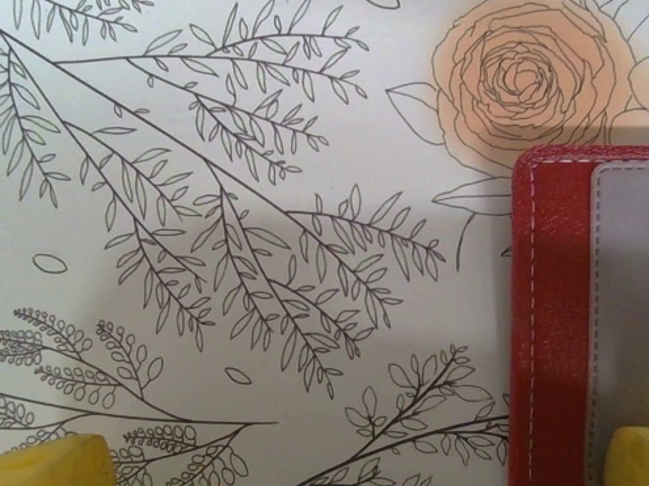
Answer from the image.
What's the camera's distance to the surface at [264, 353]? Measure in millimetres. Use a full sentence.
The surface at [264, 353] is at a depth of 103 millimetres.
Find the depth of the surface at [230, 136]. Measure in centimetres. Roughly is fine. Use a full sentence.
The depth of the surface at [230, 136] is 11 centimetres.
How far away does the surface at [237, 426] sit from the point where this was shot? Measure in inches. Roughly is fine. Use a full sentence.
The camera is separated from the surface at [237, 426] by 4 inches.
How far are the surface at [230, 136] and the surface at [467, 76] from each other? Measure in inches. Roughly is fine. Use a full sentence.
The vector from the surface at [230, 136] to the surface at [467, 76] has a length of 2 inches.
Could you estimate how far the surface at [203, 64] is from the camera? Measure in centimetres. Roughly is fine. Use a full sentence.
The camera sees the surface at [203, 64] at a depth of 11 centimetres.
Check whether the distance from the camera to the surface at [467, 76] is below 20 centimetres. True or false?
True.
